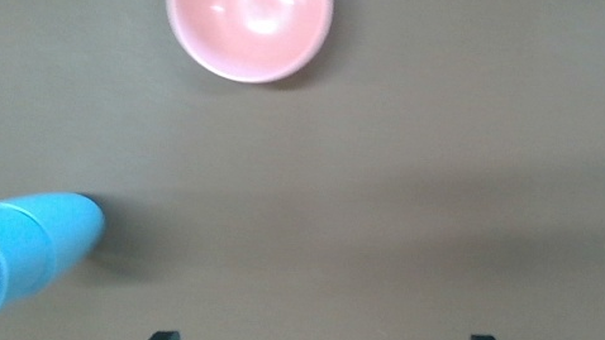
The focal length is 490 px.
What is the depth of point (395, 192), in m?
0.495
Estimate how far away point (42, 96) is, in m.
0.475
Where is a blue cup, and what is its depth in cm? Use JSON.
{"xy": [14, 243], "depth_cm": 35.2}
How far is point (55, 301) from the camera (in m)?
0.504
